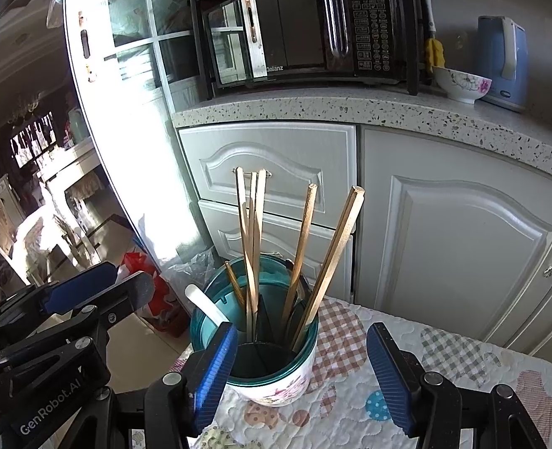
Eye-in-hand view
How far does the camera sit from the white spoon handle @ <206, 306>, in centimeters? Roughly 23.5cm
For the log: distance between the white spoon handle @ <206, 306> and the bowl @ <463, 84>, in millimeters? Roughly 526mm
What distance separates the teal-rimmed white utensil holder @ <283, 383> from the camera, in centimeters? Roughly 18.5cm
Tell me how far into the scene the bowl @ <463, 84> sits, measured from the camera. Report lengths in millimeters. Roughly 320mm
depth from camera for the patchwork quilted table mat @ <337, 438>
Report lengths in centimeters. Roughly 20.4cm
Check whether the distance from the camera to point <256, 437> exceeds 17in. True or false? False
